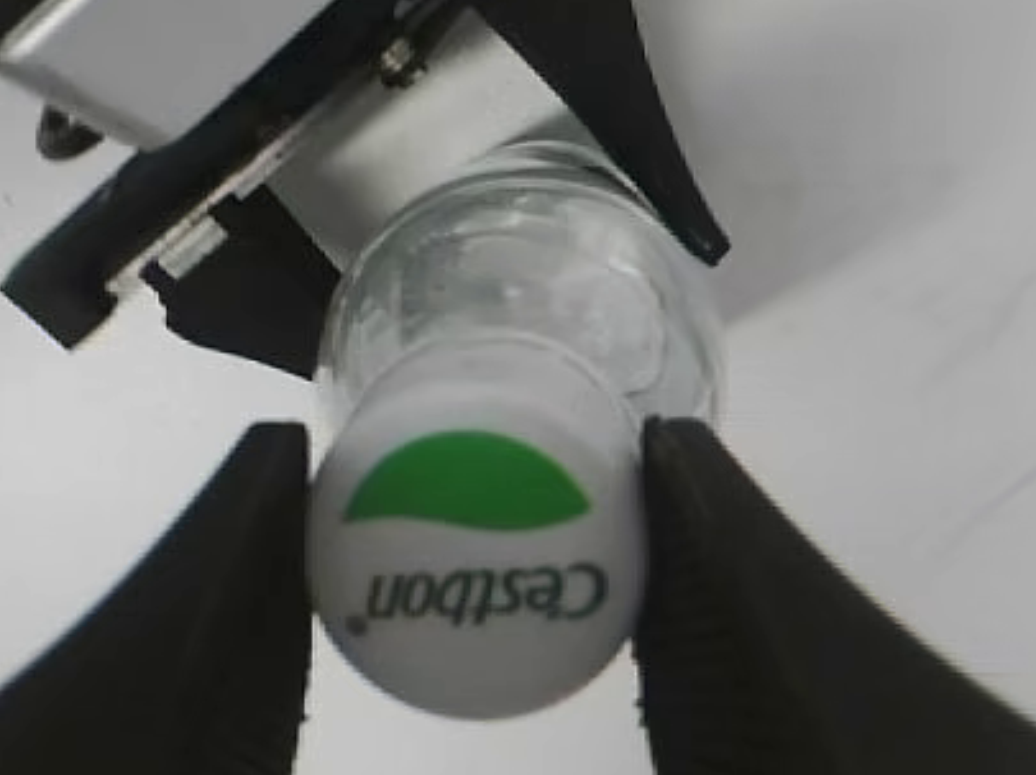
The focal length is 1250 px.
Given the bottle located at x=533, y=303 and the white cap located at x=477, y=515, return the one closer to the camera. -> The white cap.
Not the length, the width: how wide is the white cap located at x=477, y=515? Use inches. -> 1.1 in.
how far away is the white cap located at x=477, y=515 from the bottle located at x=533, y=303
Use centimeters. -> 5.1 cm.
